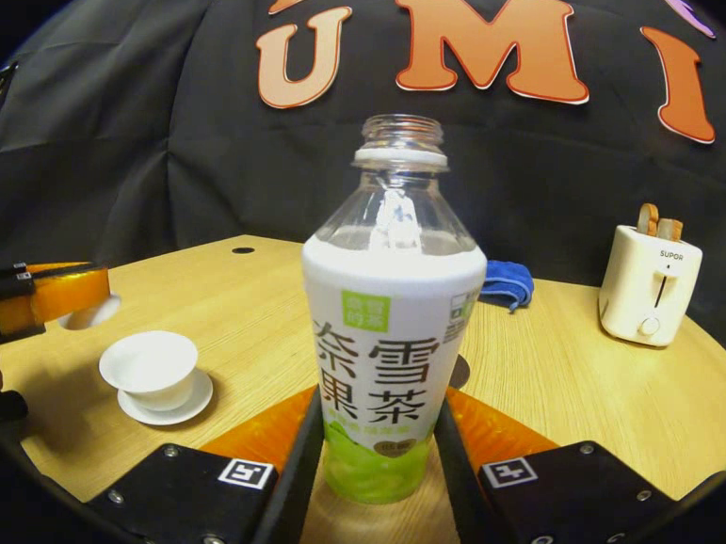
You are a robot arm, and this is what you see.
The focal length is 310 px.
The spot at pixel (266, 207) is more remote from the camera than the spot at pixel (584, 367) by eighteen inches.
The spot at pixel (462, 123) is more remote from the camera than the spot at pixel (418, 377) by fourteen inches.
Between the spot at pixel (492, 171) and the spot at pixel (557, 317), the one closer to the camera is the spot at pixel (557, 317).
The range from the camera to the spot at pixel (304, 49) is twenty inches.
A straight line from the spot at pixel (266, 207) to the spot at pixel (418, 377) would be twenty-eight inches long.
